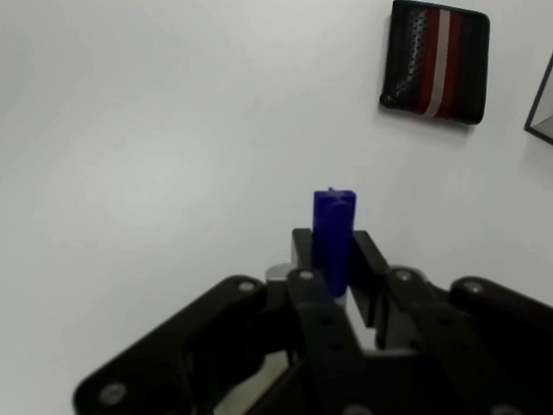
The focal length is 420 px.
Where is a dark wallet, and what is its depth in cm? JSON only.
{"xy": [435, 87], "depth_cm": 35.8}
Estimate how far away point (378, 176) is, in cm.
36.6
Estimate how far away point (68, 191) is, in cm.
33.0
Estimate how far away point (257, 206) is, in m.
0.35
